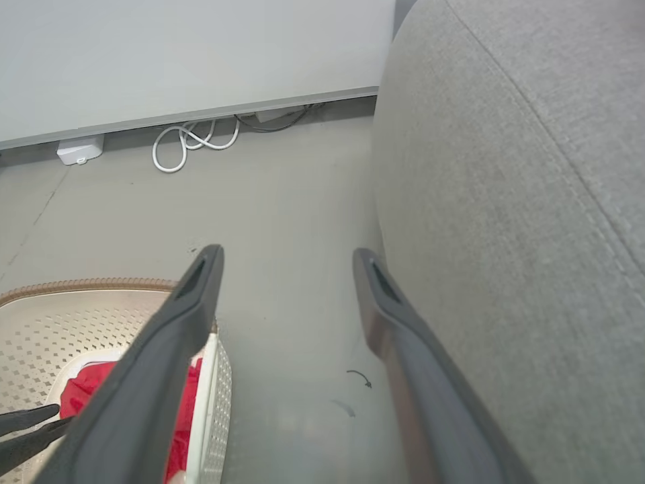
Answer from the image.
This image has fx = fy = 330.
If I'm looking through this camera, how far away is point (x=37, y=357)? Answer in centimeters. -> ~36.6 centimeters
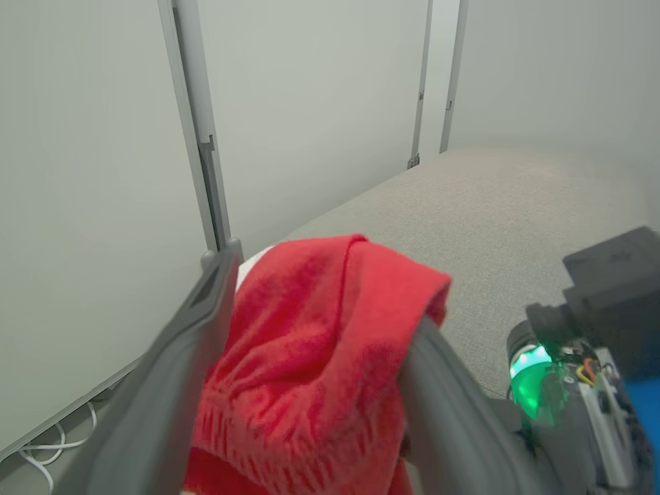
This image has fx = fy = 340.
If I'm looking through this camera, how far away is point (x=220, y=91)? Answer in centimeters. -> ~67.7 centimeters
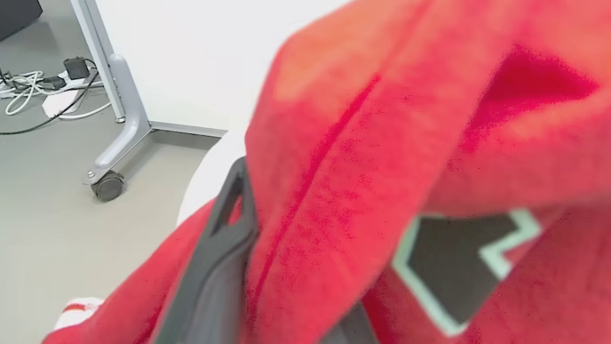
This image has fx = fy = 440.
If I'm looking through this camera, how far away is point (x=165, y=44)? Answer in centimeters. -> ~79.0 centimeters
